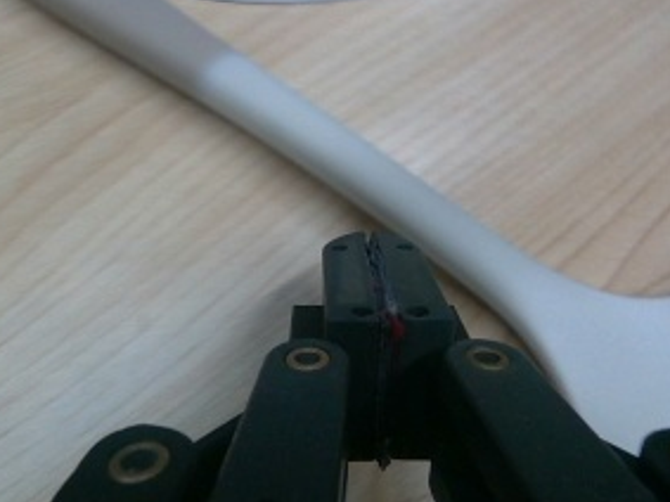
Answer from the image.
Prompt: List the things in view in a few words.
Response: Black gripper, pale grey utensil, wood-grain surface

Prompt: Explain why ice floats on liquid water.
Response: Ice floats because water expands as it freezes, making ice less dense than liquid water.

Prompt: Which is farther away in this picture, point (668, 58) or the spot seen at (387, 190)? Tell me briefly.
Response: The farther one is point (668, 58).

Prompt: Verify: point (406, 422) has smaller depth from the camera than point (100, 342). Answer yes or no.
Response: yes

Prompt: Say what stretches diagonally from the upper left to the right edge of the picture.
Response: It is a pale grey utensil with a long handle that flares into a wide end.

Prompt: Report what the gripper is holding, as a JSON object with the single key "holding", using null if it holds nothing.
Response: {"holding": null}

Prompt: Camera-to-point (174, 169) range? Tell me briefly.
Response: I'd say 13.6 centimetres.

